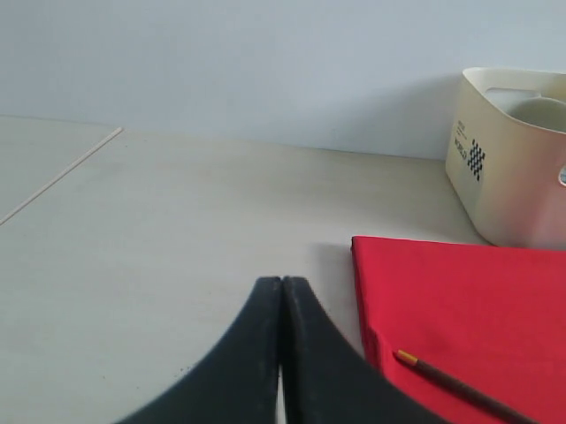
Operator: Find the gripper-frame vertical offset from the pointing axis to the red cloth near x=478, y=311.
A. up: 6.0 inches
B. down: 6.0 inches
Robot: B
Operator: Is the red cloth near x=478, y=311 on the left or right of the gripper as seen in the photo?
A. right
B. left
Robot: A
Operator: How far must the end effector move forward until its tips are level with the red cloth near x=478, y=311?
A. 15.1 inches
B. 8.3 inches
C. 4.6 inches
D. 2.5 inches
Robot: B
